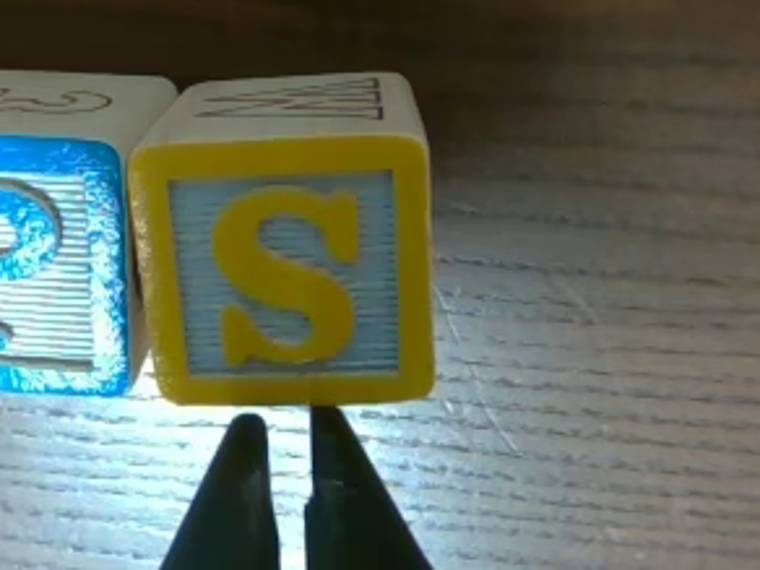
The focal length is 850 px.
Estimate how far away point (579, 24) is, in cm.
10.5
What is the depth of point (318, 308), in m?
0.086
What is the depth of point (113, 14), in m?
0.110
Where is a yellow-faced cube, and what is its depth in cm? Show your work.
Location: (282, 162)
Edges: (138, 244), (426, 236)
Span in pixels = sqrt((426 - 138)^2 + (244 - 236)^2) = 288 px
Real span: about 2.9 cm
Depth = focal length * real span / span in pixels = 850 * 2.9 / 288 = 8.6 cm
